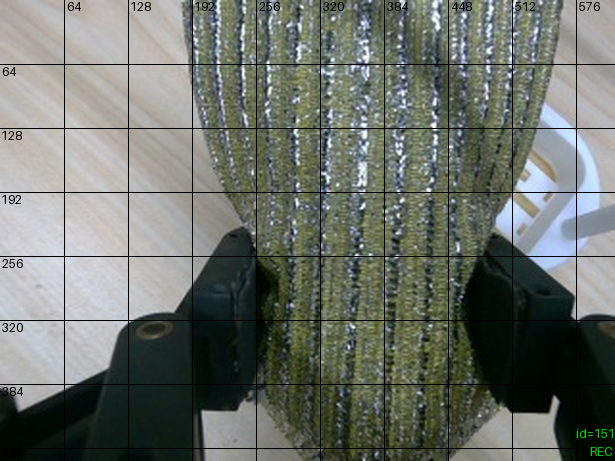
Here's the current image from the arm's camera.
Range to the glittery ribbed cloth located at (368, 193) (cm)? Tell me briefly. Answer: 7.3 cm or so.
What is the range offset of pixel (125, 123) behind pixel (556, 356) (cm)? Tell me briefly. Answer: Depth difference is 9.6 cm.
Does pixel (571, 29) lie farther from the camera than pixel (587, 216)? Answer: yes
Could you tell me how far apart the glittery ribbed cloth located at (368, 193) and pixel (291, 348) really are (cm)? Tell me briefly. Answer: About 3.5 cm.
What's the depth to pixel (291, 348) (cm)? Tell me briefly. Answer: Around 8.3 cm.
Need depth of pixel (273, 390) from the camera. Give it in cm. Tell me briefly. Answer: 8.7 cm.
